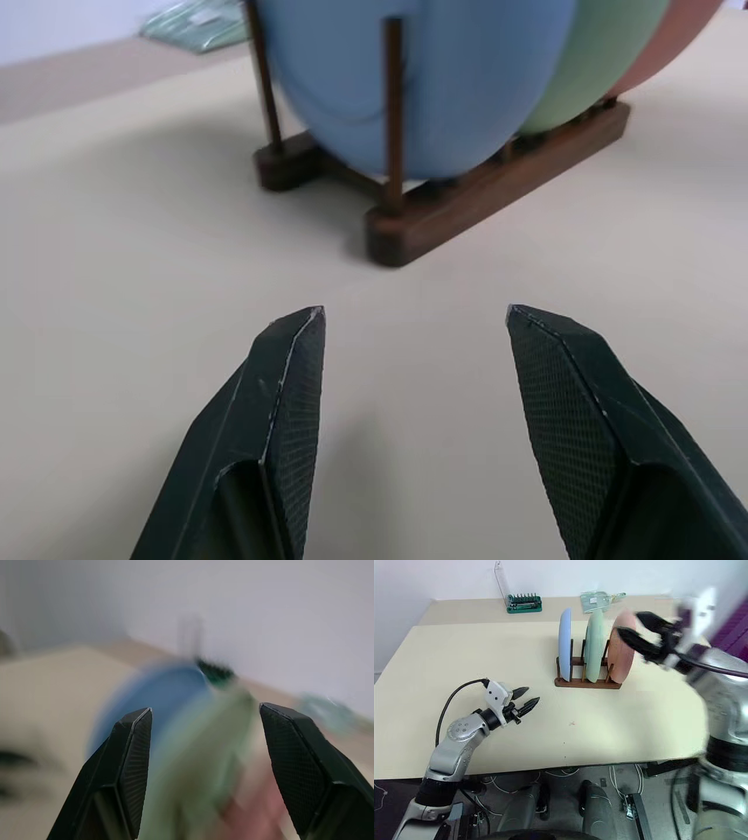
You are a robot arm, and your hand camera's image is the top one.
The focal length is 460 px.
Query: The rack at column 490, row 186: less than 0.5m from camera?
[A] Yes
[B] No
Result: A
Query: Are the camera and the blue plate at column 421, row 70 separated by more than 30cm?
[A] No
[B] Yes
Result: A
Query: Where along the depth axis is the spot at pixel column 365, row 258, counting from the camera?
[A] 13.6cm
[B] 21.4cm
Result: B
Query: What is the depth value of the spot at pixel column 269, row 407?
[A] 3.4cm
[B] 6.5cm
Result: B
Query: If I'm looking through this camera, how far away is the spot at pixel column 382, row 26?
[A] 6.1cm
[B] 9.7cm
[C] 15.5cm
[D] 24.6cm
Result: C
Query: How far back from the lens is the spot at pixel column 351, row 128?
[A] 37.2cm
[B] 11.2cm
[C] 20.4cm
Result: C
